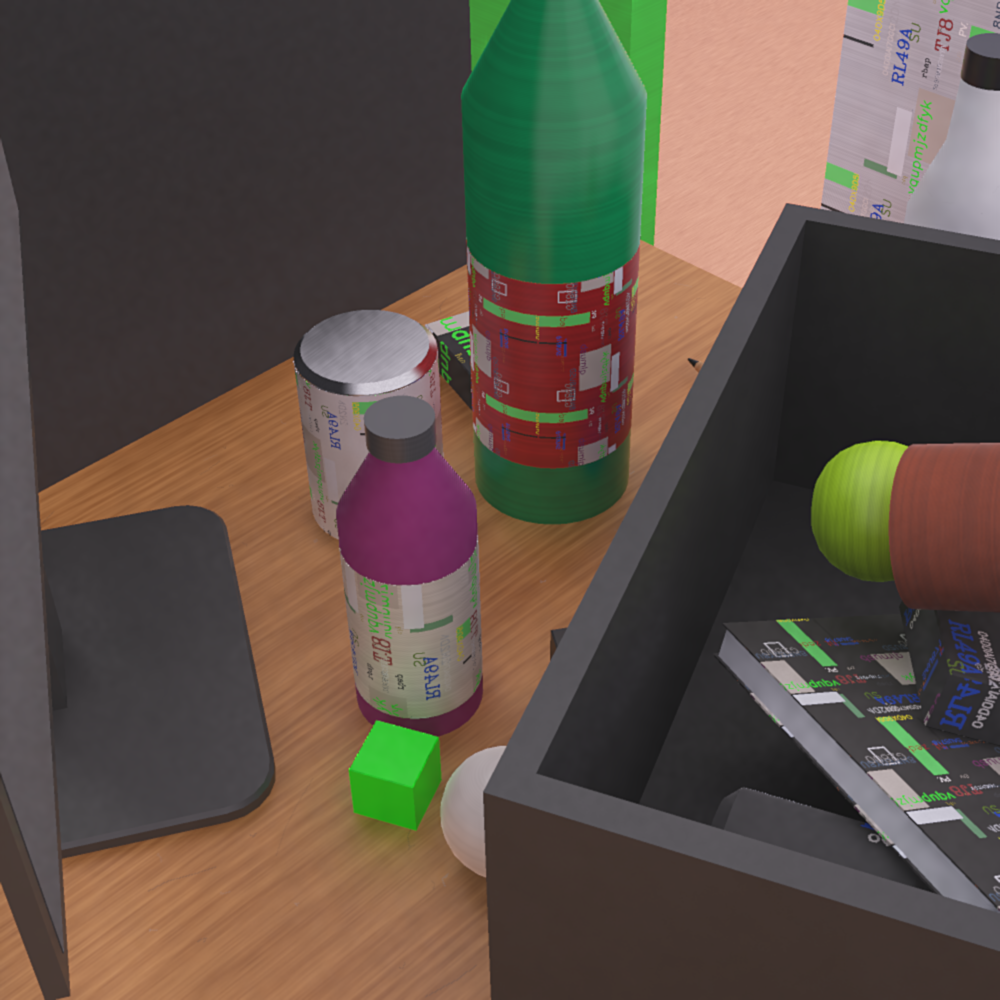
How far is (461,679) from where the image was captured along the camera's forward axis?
2.355 ft

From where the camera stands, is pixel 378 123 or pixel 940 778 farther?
pixel 378 123

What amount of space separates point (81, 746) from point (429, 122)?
0.586 meters

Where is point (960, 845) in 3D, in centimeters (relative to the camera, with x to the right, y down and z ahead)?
(16.7, 12.5, 55.8)

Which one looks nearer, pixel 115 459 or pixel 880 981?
pixel 880 981

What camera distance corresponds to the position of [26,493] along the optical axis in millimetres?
641

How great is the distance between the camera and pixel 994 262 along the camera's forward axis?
736mm

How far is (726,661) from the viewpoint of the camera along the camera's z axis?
0.674 metres

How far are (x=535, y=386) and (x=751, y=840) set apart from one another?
0.357 meters

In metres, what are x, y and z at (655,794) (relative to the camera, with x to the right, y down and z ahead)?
(0.071, 0.134, 0.700)

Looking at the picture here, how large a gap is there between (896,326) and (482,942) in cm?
36.7

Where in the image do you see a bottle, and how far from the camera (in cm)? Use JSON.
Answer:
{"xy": [411, 575], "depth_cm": 66.3}

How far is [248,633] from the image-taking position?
2.584 feet

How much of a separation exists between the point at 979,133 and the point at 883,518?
0.820 ft

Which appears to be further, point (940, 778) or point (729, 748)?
point (729, 748)

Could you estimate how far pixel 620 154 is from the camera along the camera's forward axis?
2.348 feet

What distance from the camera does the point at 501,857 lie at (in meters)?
0.511

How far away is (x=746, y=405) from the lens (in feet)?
2.366
